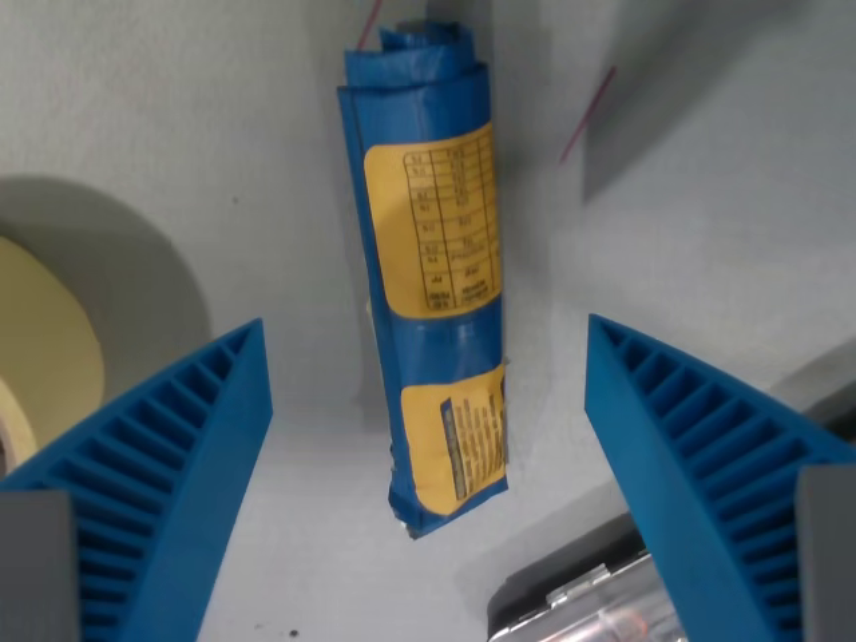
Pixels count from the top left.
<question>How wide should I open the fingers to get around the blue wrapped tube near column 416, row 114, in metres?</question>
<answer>0.038 m</answer>
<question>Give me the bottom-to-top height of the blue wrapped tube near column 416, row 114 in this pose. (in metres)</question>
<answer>0.031 m</answer>
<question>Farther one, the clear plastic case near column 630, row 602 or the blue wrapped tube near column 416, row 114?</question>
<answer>the clear plastic case</answer>
